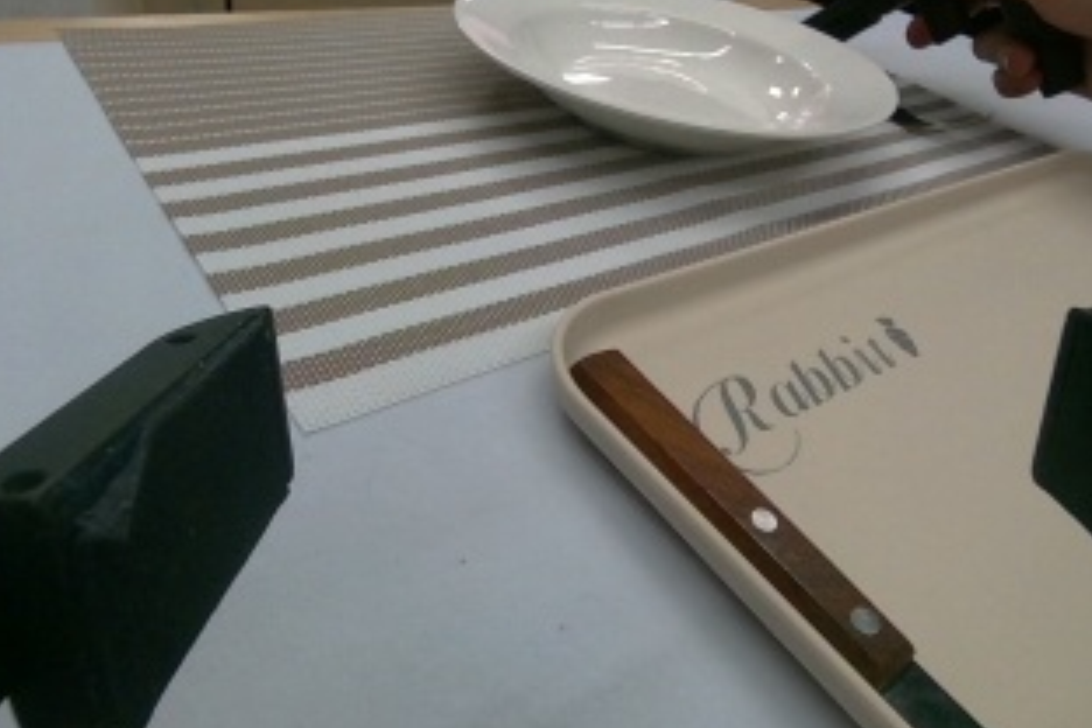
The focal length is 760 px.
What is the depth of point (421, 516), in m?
0.17
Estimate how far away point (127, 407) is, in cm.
6.6
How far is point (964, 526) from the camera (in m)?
0.19
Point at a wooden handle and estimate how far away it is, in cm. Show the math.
Location: (712, 484)
Edges: (587, 358), (902, 672)
Span in pixels = √((902 − 587)² + (672 − 358)²) = 445 px
Physical span ≈ 9.7 cm
Depth = focal length × physical span / span in pixels = 760 × 9.7 / 445 = 16.6 cm
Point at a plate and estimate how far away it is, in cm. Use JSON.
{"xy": [677, 68], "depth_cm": 42.1}
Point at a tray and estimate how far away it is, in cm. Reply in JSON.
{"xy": [845, 348], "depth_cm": 24.0}
